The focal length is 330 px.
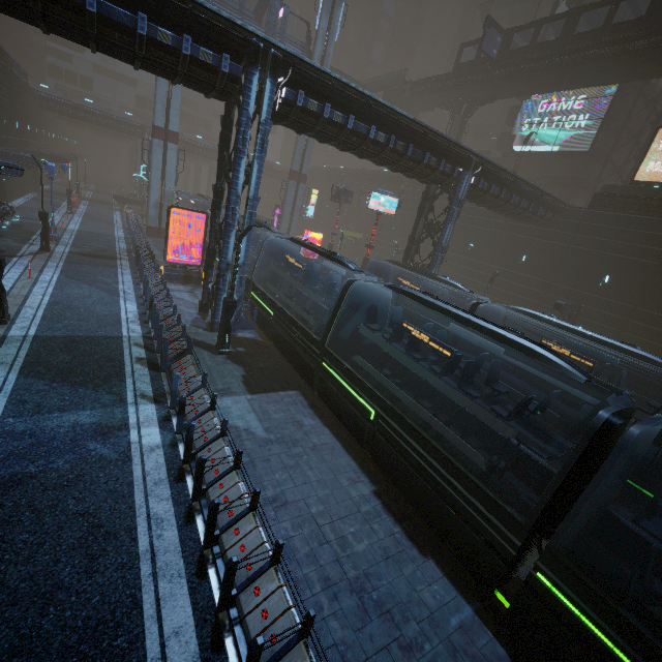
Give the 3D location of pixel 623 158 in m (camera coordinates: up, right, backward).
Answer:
(19.84, 33.66, -38.12)

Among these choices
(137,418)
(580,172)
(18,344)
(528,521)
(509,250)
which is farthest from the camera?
(580,172)

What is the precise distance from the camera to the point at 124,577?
5.92 meters

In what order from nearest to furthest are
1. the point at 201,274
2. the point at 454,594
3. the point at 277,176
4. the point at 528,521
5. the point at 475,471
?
1. the point at 528,521
2. the point at 454,594
3. the point at 475,471
4. the point at 201,274
5. the point at 277,176

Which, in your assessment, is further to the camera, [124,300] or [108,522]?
[124,300]

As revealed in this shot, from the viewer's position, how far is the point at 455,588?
726 cm

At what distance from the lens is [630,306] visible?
78.4ft

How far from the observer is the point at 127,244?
28.7 meters

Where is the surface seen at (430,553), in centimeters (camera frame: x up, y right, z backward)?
(-532, 238, -789)

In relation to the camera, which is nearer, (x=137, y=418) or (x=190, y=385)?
(x=137, y=418)

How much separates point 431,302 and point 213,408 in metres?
7.10

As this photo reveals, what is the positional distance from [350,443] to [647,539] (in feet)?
26.8

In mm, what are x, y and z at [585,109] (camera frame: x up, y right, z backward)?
(23545, 27057, -35125)

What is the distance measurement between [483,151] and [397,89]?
1614 centimetres

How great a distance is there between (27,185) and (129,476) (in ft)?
165

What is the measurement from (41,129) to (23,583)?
65574 mm

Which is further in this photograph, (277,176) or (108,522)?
(277,176)

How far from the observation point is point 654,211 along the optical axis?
23406 millimetres

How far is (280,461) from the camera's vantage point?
9.46m

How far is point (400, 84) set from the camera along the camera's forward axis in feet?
136

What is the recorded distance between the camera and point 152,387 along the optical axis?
11172mm

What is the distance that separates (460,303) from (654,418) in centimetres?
3081

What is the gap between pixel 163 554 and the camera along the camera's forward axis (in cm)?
643
